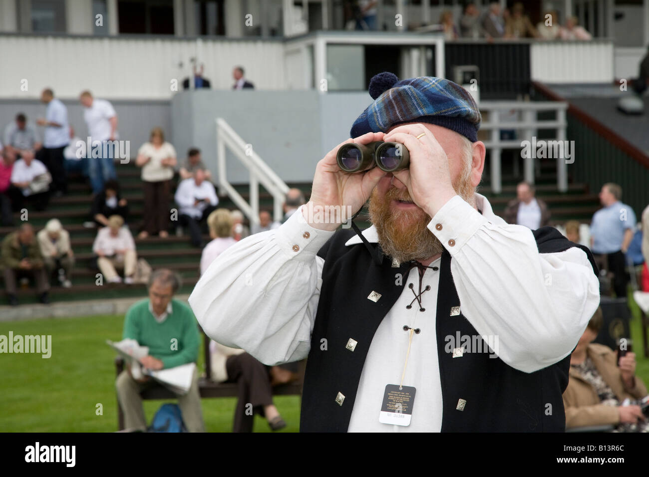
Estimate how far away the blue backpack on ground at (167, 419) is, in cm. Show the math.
Opposite edges: (147, 429), (186, 429)
Actual size: about 28.6 cm
Size in the image = 186 - 147 = 39 px
Focal length: about 820 px
Depth = focal length * actual size / size in the image = 820 * 28.6 / 39 = 601.3 cm
